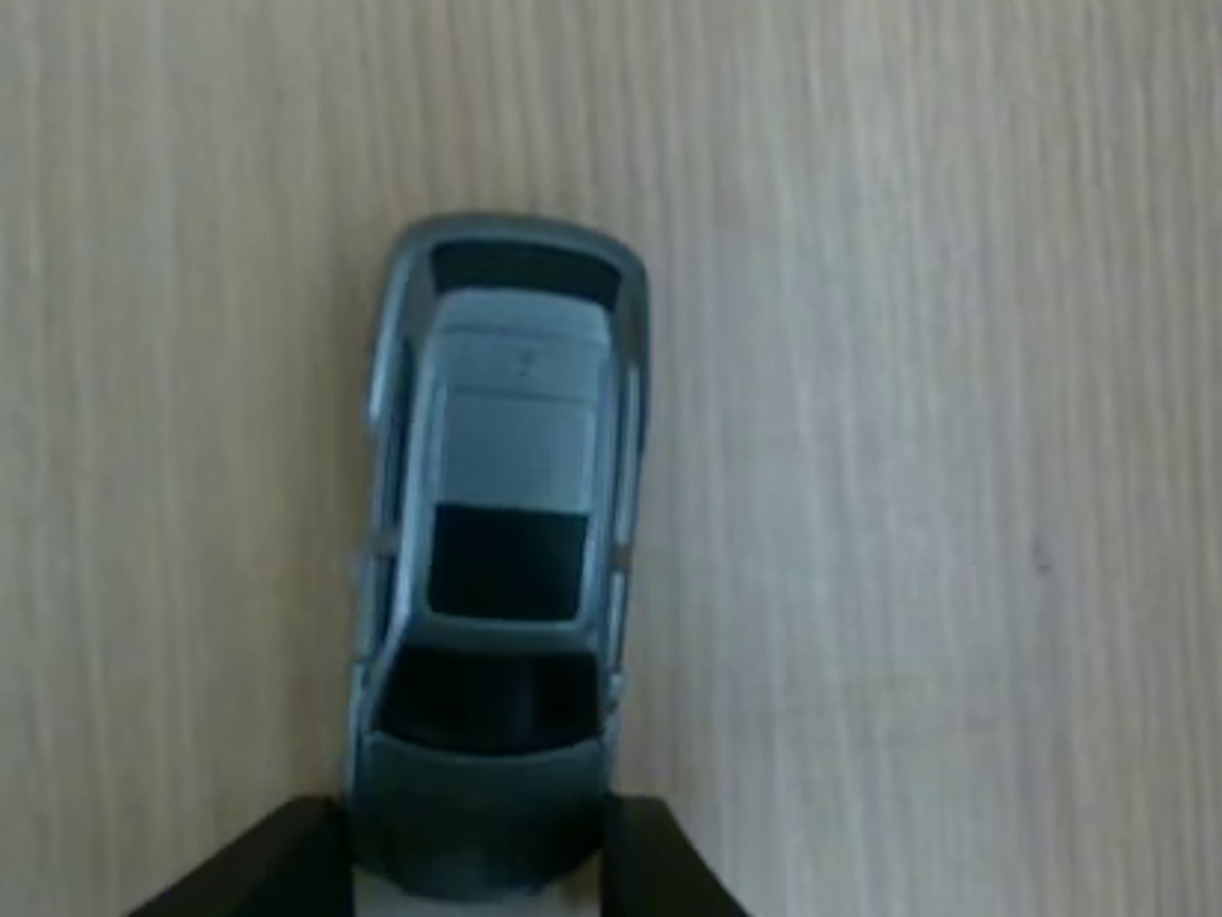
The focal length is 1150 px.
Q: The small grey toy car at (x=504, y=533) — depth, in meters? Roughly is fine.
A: roughly 0.11 meters
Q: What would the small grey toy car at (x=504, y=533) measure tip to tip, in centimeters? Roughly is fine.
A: roughly 7 centimeters
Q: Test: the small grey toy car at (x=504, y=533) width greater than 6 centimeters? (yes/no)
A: no
